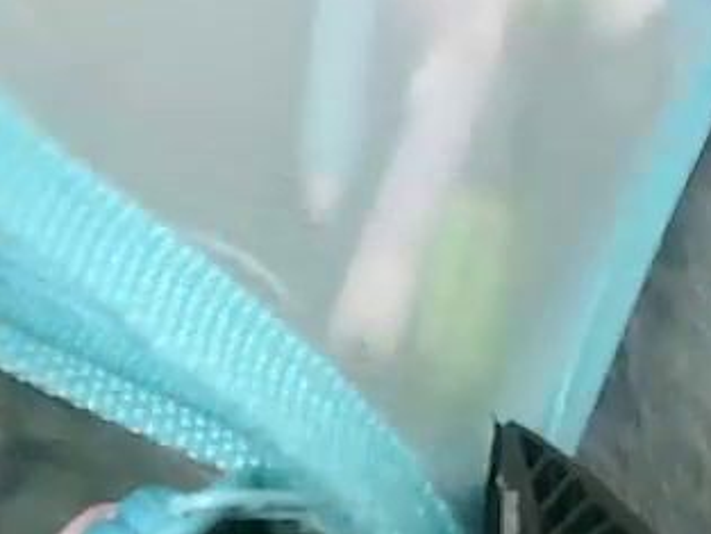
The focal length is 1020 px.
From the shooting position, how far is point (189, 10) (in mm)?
231

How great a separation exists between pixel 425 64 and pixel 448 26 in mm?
11

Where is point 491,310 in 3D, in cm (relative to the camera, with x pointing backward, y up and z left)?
(-20.9, -0.9, -2.8)

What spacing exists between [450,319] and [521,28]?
0.072 meters

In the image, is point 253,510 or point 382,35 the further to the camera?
point 382,35

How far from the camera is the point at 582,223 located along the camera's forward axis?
21.9 cm

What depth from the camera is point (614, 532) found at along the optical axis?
0.350 feet

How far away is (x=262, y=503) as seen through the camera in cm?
11.0

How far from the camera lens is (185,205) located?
0.715ft

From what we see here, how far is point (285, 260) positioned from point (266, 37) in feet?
0.168

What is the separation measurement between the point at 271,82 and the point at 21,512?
3.93 inches

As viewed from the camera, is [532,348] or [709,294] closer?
[532,348]

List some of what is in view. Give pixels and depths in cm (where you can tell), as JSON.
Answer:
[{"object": "woven turquoise zip band", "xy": [87, 321]}, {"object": "stationery", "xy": [437, 207], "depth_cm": 21.7}]

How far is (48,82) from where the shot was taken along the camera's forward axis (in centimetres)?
22.1

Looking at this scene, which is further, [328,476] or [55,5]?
[55,5]

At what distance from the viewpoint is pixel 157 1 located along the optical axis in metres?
0.231

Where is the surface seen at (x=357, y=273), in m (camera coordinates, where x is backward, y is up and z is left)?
(-0.213, -0.001, 0.000)

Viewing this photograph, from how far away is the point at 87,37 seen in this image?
0.740 ft
